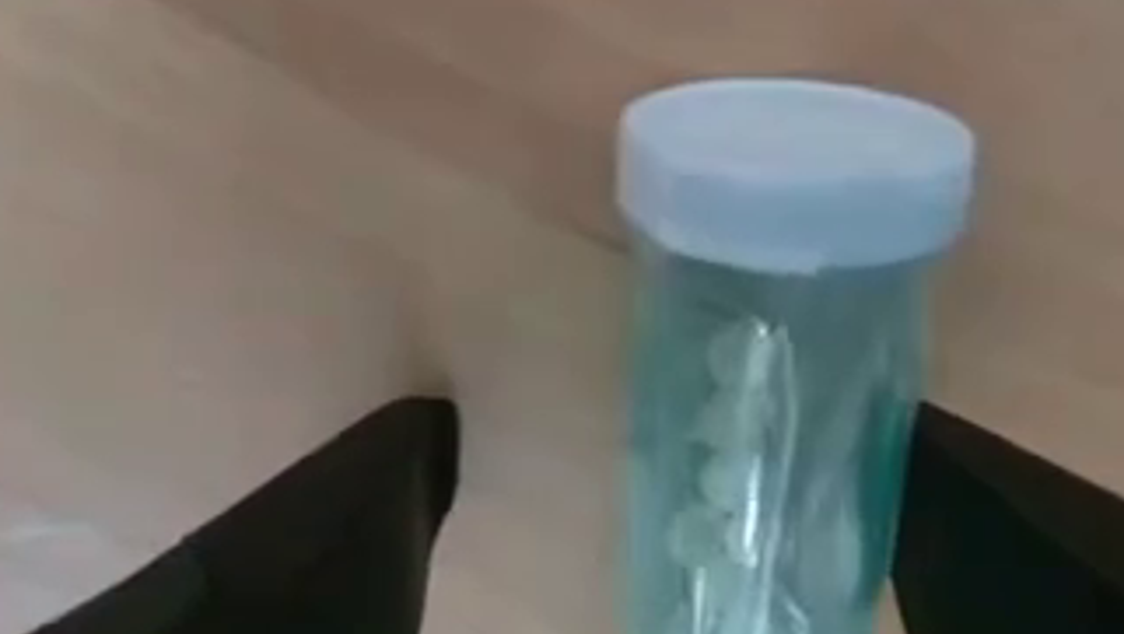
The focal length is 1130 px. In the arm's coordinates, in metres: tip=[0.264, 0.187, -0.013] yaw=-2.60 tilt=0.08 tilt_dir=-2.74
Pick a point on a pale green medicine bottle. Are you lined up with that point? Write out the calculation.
Pale green medicine bottle: pixel (779, 439)
Going straight down, the gripper lands at: (664, 436)
Gap right in the picture ≈ 0.009 m
Gap up in the picture ≈ 0.005 m
Picture right, in the arm's axes = (cos(yaw), sin(yaw)) = (cos(-2.60), sin(-2.60)) = (-0.857, -0.516)
Picture up, in the arm's axes = (-sin(yaw), cos(yaw)) = (0.516, -0.857)
Move = gap right · picture right + gap up · picture up = 0.009 · (-0.857, -0.516) + 0.005 · (0.516, -0.857) = (-0.005, -0.009) m
Target = tip + move = (0.264, 0.187) + (-0.005, -0.009) = (0.259, 0.178) m
Length of the move = √((-0.005)² + (-0.009)²) = 0.010 m
Lined up (within 0.02 m)? 0.010 < 0.02, so yes
